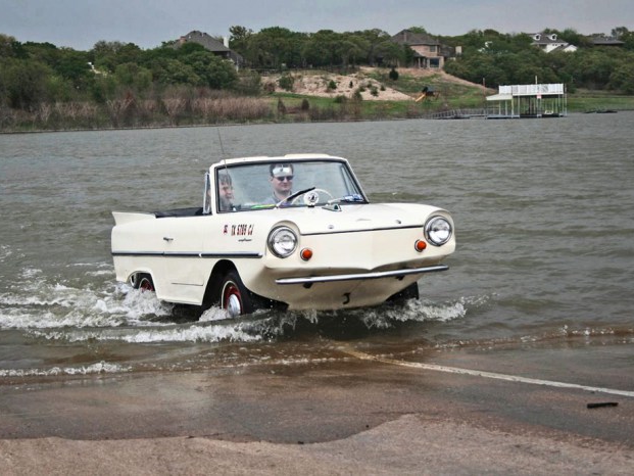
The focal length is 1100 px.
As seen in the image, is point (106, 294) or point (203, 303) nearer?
point (203, 303)

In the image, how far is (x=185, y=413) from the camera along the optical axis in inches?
293

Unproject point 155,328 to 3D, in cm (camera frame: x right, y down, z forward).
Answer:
(-167, 94, 1139)

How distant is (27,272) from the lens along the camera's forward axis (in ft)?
58.0

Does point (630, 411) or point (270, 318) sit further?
point (270, 318)

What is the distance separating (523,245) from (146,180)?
2554 centimetres

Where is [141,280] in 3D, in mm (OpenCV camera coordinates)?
(-2099, 506, 13112)

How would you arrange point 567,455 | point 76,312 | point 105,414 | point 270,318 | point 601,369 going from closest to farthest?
point 567,455 → point 105,414 → point 601,369 → point 270,318 → point 76,312

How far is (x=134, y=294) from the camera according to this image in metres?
13.3

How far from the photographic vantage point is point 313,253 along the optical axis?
9.85m

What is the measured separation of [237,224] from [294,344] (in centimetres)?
127

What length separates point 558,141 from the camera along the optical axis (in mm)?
62438

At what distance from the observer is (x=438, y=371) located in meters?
8.87

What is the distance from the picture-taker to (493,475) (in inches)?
227

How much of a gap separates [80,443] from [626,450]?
319 cm

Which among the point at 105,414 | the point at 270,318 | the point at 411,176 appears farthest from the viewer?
the point at 411,176

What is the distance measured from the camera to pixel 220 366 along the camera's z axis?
31.1ft

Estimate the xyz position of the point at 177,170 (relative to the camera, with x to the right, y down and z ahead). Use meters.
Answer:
(-5.99, -2.91, 46.99)

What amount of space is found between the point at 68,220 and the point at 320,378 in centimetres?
1895

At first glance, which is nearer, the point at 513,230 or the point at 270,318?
the point at 270,318

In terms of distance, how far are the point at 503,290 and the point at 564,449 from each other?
8017mm

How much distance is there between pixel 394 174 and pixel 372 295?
2854 cm

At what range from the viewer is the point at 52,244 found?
70.9 ft
